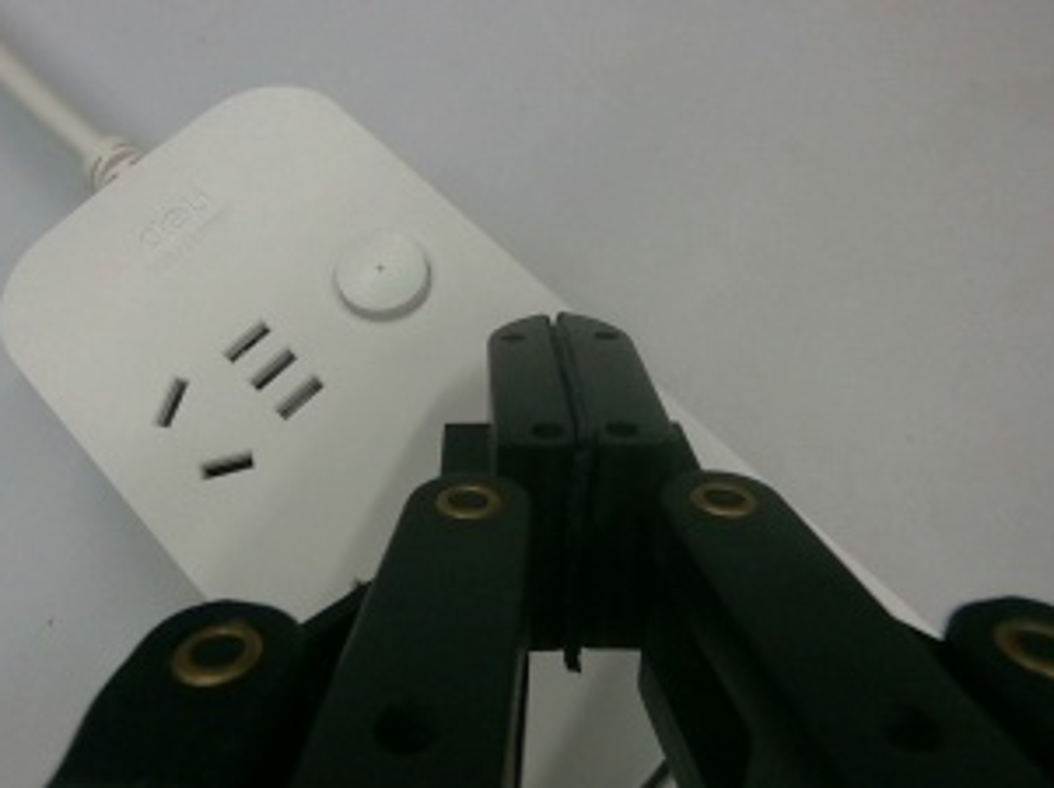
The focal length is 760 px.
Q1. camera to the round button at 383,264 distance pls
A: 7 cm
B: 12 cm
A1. B: 12 cm

